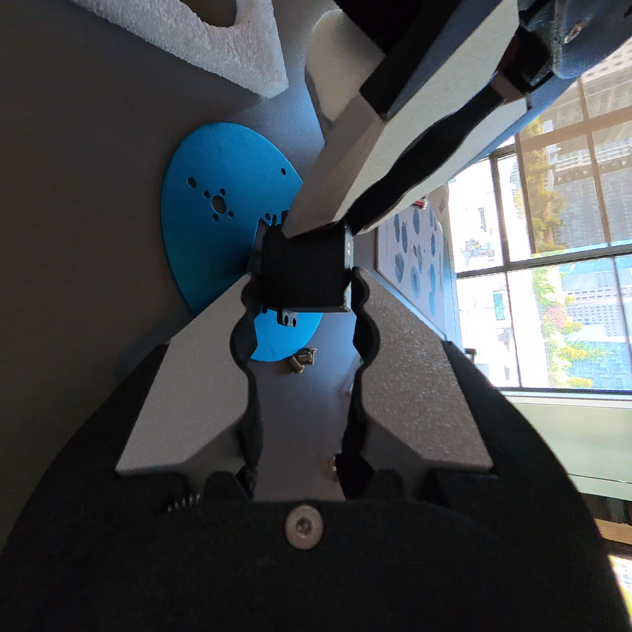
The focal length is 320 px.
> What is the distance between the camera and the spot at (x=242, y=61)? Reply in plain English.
The camera is 5.7 inches from the spot at (x=242, y=61).
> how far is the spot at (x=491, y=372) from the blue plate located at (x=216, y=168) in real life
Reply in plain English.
Approximately 145.4 inches.
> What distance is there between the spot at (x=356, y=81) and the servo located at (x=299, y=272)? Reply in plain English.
Around 2.9 inches, point to point.
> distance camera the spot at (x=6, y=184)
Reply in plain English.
The depth is 3.2 inches.
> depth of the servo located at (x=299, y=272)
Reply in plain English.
Maybe 5.6 inches.
